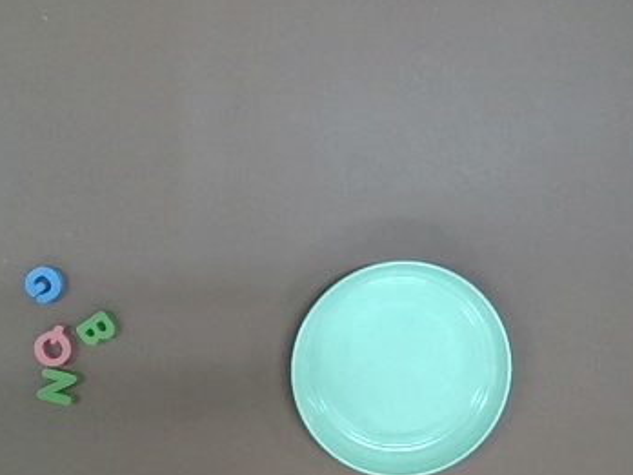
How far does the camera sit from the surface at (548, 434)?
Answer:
65 cm
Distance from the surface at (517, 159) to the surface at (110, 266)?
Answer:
38 cm
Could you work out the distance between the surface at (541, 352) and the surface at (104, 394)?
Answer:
41 cm
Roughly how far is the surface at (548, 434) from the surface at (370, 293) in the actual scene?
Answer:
22 cm
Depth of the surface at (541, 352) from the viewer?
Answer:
65 cm
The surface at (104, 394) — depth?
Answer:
65 cm
